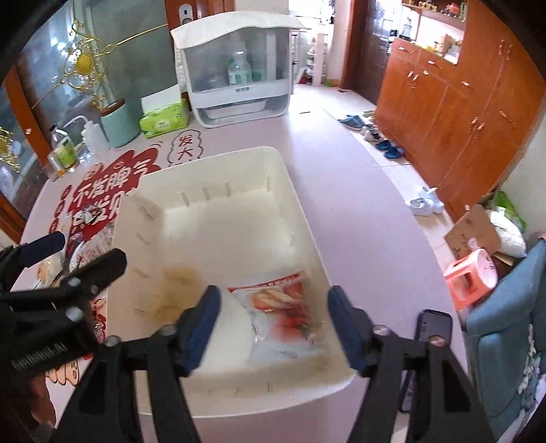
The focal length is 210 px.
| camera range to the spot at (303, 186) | 36.3cm. |
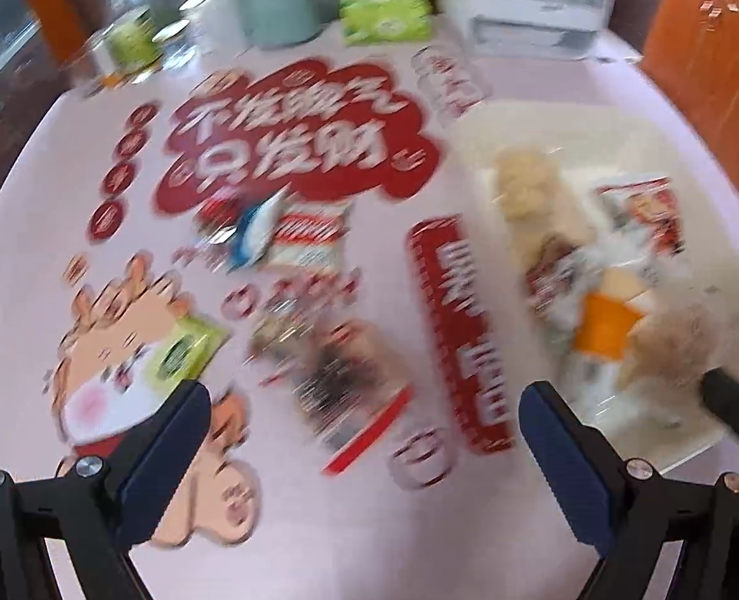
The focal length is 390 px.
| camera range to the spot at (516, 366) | 28.8cm. |
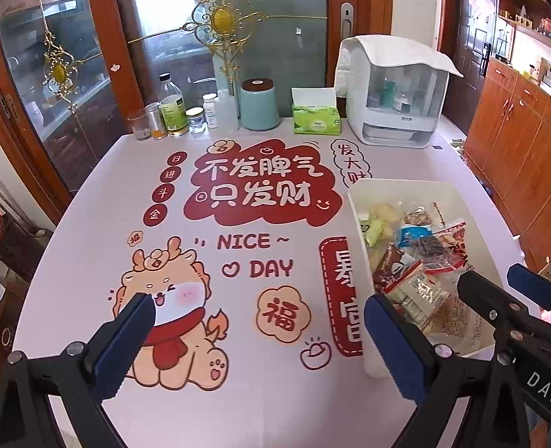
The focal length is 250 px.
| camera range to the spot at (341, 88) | 62.7cm. |
